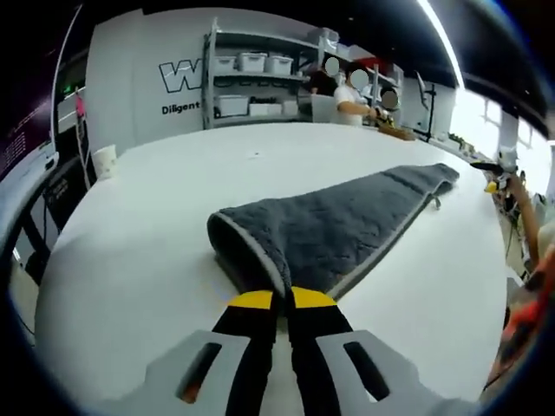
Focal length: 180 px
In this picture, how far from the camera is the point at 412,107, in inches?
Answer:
About 147.0 in from the camera.
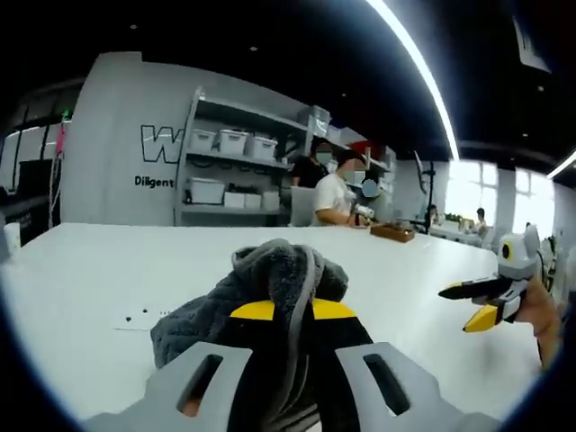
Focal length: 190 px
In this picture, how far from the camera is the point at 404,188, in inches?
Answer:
About 187.7 in from the camera.
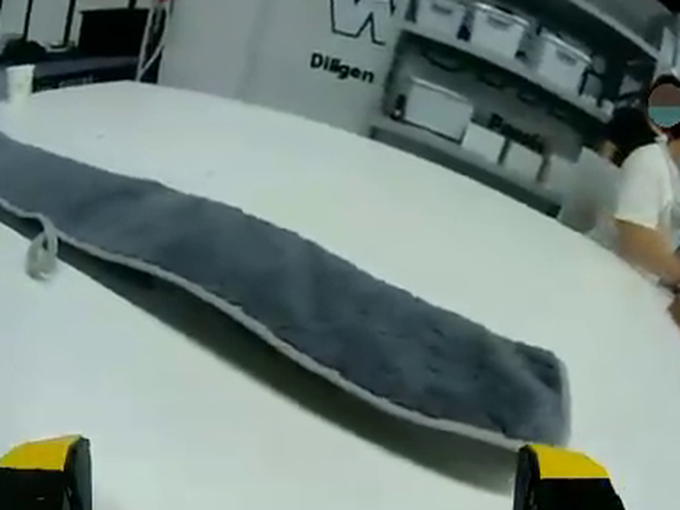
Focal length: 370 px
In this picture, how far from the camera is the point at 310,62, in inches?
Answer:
About 94.1 in from the camera.
